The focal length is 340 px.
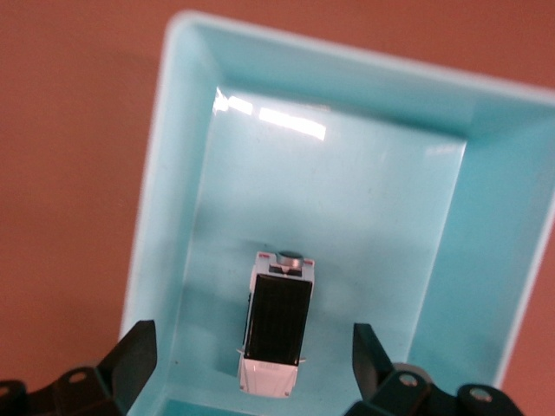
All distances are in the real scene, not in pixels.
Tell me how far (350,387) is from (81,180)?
1.032 ft

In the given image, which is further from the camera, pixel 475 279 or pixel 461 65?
pixel 461 65

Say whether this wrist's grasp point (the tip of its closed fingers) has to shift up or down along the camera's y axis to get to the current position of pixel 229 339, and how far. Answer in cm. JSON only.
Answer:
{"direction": "down", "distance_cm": 6.2}

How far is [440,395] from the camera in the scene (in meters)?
0.104

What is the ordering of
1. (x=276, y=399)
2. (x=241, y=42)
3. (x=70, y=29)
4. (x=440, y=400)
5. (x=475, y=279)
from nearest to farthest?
1. (x=440, y=400)
2. (x=241, y=42)
3. (x=475, y=279)
4. (x=70, y=29)
5. (x=276, y=399)

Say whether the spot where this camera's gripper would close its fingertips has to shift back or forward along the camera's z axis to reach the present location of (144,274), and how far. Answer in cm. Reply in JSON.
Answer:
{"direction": "forward", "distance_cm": 4.8}

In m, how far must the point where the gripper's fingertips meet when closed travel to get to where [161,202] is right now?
0.105

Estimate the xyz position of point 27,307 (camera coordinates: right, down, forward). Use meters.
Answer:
(-0.234, 0.091, 0.308)

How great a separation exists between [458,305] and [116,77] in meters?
0.341

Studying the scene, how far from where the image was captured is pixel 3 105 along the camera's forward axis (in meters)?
0.285

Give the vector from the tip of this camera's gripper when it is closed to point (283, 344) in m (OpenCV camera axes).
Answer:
(0.013, 0.046, 0.099)

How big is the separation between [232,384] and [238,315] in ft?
0.228

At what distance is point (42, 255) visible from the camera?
0.302 metres

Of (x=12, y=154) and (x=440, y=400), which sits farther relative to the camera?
(x=12, y=154)

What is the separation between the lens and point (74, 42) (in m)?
0.280

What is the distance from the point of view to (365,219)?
300 millimetres

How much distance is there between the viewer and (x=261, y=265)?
0.271 meters

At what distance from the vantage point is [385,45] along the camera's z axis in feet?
0.928

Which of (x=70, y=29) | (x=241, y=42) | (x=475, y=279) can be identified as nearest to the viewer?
(x=241, y=42)

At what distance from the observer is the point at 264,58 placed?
0.683ft

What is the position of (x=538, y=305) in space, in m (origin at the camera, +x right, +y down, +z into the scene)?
(0.244, 0.091, 0.313)

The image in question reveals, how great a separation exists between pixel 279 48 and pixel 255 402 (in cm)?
30.8

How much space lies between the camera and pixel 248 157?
0.291 m

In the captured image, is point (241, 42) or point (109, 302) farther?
point (109, 302)

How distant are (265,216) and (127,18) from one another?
203 millimetres

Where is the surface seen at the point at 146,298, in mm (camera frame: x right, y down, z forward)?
(-89, 60, 225)

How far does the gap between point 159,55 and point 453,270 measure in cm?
30.7
